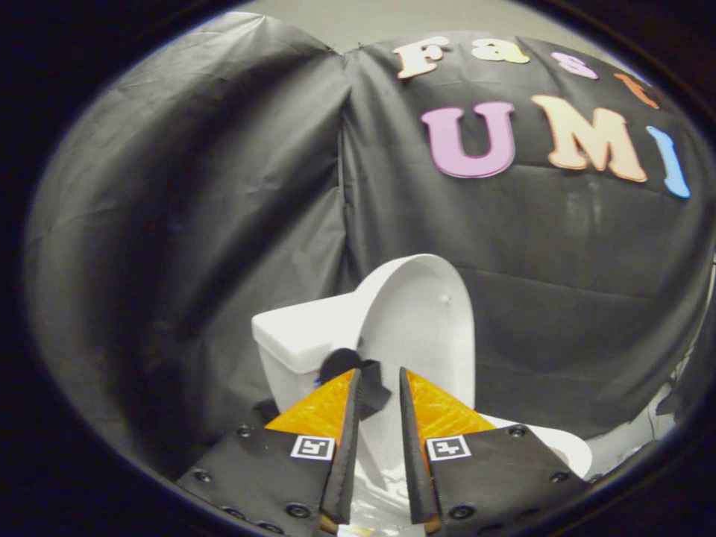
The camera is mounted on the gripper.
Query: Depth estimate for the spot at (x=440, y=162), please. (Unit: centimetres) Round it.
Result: 69 centimetres
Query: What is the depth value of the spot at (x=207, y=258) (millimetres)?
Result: 503 millimetres
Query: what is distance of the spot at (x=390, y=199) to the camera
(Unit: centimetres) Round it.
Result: 81 centimetres
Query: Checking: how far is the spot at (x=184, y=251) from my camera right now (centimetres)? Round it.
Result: 46 centimetres
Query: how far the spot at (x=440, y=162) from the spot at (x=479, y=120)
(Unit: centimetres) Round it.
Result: 22 centimetres
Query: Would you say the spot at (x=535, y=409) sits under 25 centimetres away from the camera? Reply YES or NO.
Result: NO
